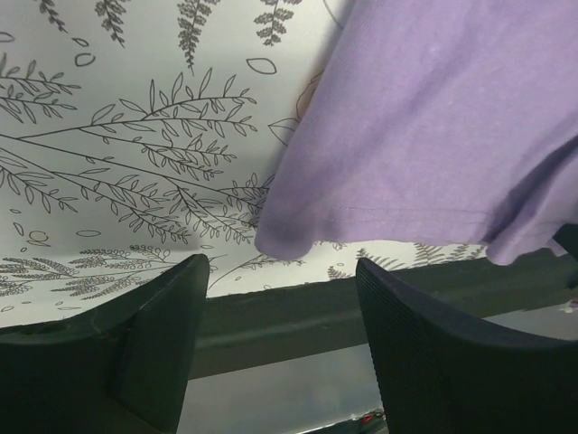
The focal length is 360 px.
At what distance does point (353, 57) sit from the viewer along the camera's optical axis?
0.105 m

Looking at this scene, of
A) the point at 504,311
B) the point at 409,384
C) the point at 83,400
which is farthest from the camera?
the point at 504,311

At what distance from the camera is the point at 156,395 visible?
0.091 metres

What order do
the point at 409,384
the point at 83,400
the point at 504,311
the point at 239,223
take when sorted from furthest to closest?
the point at 504,311, the point at 239,223, the point at 409,384, the point at 83,400

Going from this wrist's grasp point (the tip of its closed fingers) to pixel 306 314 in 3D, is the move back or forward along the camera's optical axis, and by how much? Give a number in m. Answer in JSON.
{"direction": "forward", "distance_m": 0.092}

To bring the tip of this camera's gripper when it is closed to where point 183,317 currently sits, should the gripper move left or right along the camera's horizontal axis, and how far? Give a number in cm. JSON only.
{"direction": "left", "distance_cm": 3.1}

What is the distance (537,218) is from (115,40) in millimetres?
210

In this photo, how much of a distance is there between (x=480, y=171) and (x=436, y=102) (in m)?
0.058

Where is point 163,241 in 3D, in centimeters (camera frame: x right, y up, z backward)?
(-5.0, -0.9, -14.8)

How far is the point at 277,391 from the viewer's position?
37.8cm

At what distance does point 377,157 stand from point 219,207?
0.216ft

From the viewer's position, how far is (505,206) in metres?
0.189

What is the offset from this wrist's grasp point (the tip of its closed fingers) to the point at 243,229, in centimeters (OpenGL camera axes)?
(-1.5, 1.4, -0.6)

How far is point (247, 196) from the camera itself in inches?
5.52

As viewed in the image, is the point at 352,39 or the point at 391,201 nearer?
the point at 352,39

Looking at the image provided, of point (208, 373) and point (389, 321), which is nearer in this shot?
point (389, 321)

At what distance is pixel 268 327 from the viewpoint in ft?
0.797

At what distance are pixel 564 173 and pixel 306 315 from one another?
0.548 ft

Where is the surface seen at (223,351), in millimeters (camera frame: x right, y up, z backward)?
(-42, -94, -254)

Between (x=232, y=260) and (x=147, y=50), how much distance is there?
0.103m

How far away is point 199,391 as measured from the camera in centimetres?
31.1

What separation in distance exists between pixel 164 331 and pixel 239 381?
9.68 inches

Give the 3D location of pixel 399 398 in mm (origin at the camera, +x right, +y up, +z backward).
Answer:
(30, -45, -90)

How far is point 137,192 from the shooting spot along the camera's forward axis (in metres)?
0.125

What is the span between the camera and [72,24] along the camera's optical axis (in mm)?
82

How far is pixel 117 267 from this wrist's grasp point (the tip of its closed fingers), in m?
0.070

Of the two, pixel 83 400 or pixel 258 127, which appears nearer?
pixel 83 400
